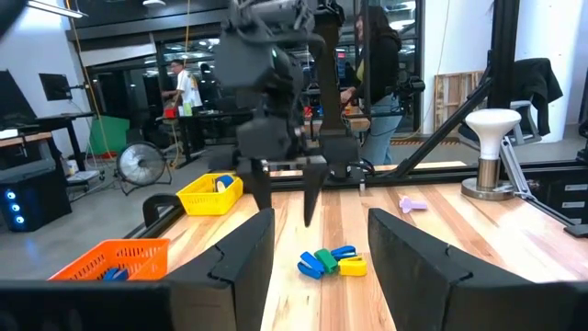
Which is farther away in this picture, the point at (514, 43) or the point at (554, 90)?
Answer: The point at (554, 90).
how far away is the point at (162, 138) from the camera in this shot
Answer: 495 cm.
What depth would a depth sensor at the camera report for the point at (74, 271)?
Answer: 40 cm.
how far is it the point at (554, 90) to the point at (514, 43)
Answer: 253 cm.
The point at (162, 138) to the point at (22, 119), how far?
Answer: 187 cm.
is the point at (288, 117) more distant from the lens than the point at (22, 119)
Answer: No.
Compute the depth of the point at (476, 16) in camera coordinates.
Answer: 397 cm.
